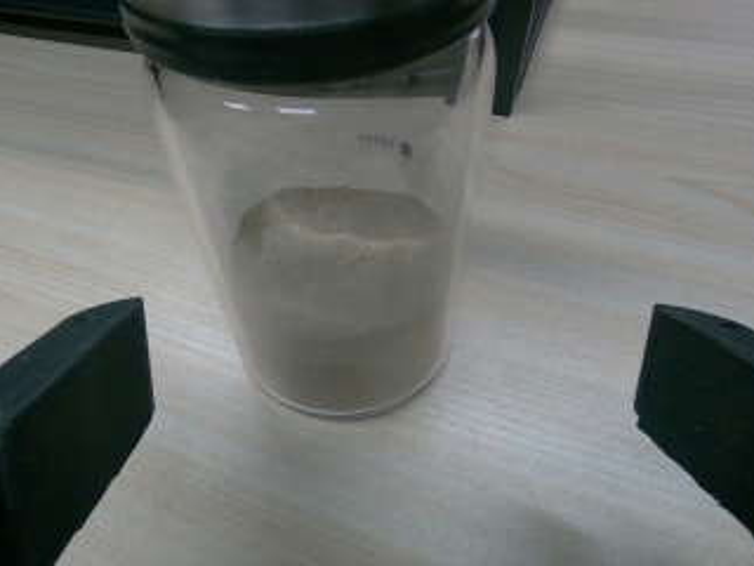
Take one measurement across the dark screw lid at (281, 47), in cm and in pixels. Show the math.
Actual span ≈ 4.5 cm
Endpoints: (137, 47), (446, 47)
Span in the image = 446 - 137 = 309 px
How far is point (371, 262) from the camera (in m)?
0.093
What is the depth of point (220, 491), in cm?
12.3
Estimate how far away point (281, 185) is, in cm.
7.9
